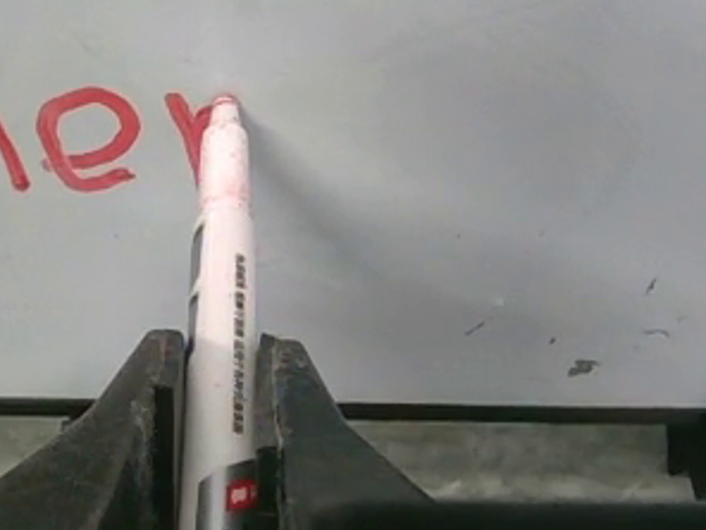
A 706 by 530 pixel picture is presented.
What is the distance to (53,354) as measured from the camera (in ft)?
0.72

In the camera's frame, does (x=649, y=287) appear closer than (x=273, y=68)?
No

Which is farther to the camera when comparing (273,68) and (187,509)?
(273,68)

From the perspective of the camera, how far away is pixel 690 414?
0.26 metres

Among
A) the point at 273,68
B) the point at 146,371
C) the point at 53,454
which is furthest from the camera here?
the point at 273,68

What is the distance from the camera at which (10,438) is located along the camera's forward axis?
249 mm

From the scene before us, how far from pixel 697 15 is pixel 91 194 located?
11.3cm

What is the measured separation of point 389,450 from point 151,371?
0.483ft

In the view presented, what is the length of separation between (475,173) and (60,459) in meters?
0.12

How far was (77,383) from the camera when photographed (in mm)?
225

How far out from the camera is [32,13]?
0.16 meters

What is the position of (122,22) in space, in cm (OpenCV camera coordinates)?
(-3.8, -4.0, 16.8)

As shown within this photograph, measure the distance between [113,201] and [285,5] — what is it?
5.2 cm

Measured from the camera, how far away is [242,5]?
168 millimetres

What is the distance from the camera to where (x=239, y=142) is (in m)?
0.17

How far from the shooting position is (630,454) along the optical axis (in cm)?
28.5

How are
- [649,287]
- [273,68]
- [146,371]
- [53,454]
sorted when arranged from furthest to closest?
[649,287] > [273,68] > [146,371] > [53,454]

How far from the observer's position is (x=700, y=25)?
0.18 m

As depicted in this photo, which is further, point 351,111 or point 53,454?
point 351,111

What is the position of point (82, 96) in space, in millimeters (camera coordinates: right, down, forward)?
(-47, -29, 177)

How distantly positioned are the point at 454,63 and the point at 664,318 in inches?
3.38

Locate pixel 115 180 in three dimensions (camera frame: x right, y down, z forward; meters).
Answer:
(-0.045, -0.016, 0.190)

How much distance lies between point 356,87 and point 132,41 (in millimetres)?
40
